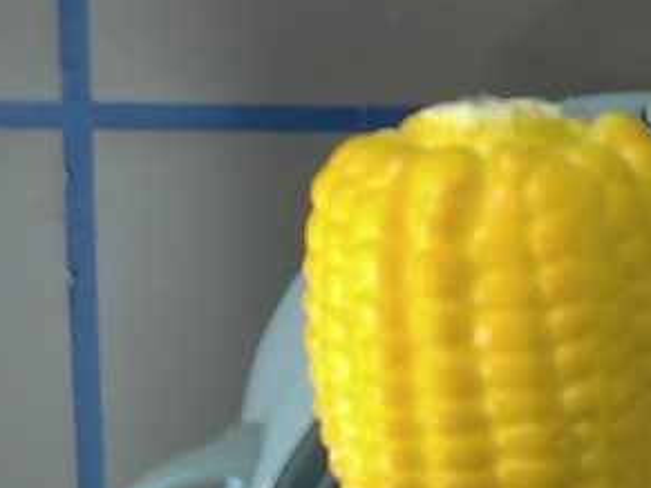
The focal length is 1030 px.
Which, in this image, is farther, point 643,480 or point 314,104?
point 314,104

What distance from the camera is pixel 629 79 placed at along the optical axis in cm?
35.8

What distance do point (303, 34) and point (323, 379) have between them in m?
0.240

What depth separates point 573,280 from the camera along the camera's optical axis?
116 mm

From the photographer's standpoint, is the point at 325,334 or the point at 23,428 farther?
the point at 23,428

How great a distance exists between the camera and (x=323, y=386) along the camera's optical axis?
0.434 ft

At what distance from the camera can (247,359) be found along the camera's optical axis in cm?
39.0

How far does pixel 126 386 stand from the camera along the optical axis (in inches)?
15.51

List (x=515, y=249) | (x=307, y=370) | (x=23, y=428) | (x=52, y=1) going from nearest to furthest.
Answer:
1. (x=515, y=249)
2. (x=307, y=370)
3. (x=52, y=1)
4. (x=23, y=428)

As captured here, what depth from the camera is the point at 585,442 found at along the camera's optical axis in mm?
119

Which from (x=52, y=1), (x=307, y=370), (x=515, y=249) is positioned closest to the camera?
(x=515, y=249)

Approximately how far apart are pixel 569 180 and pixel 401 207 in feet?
0.065

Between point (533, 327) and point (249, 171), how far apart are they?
260mm

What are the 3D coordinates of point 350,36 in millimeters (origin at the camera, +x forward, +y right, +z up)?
(354, 8, 71)

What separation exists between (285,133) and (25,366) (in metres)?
0.128

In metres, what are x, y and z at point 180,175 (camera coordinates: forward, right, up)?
(0.370, -0.051, 0.024)

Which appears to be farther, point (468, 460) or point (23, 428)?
point (23, 428)

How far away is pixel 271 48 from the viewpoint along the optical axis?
35.6 centimetres

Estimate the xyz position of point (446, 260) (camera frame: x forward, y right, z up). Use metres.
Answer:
(0.117, 0.014, -0.002)

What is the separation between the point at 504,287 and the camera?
11.6 centimetres

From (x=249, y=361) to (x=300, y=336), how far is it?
96 mm

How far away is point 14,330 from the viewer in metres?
0.387
